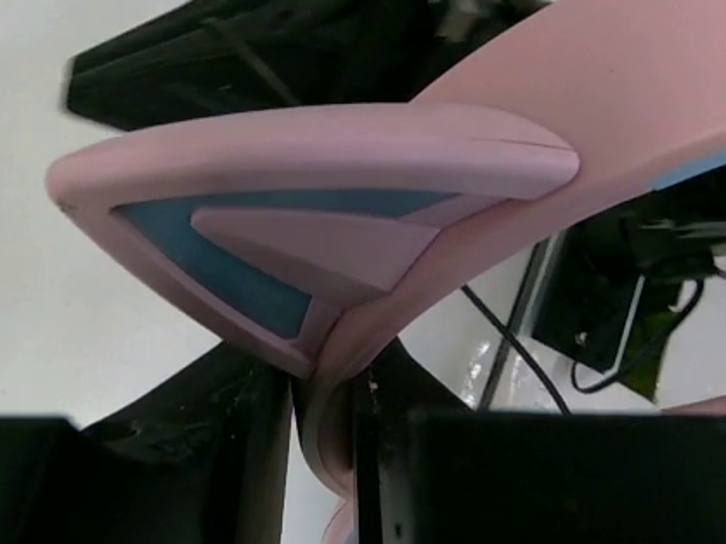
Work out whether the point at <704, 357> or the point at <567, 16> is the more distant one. the point at <704, 357>
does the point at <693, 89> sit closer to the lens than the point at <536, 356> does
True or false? true
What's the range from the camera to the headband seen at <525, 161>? around 7.8 centimeters
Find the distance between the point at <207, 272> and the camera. around 9.2 centimeters
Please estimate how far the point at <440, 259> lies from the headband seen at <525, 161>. around 1.9 centimeters
